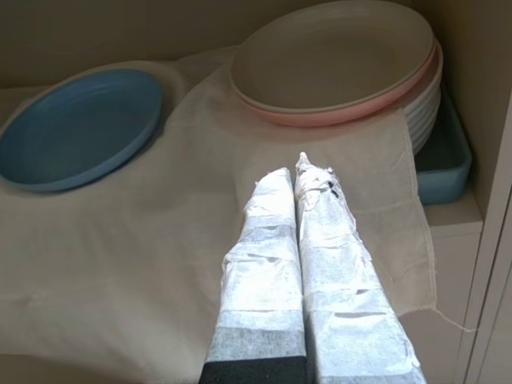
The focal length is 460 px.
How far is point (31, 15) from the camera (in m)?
0.64
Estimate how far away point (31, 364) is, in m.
0.67
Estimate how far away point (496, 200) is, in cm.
37.4
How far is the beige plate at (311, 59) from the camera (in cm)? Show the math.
Real span ≈ 19.4 cm
Edge pixels: (230, 76), (432, 35)
Apparent span = √((432 - 230)² + (76 - 35)²) = 206 px
Distance from the camera = focal length · real span / apparent span = 460 · 19.4 / 206 = 43.3 cm
